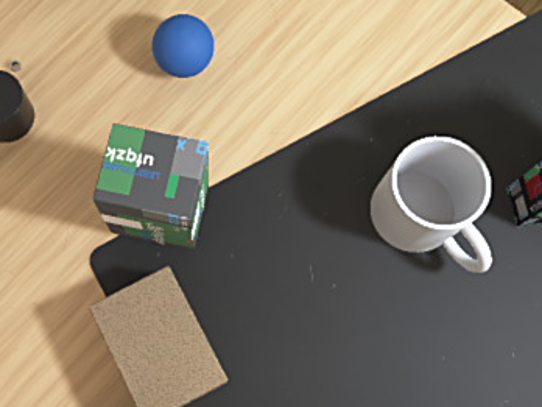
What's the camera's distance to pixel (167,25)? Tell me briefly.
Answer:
Approximately 65.2 centimetres.
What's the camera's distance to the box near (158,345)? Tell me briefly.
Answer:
Approximately 58.1 centimetres.
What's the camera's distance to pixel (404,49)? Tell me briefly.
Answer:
Approximately 72.0 centimetres.
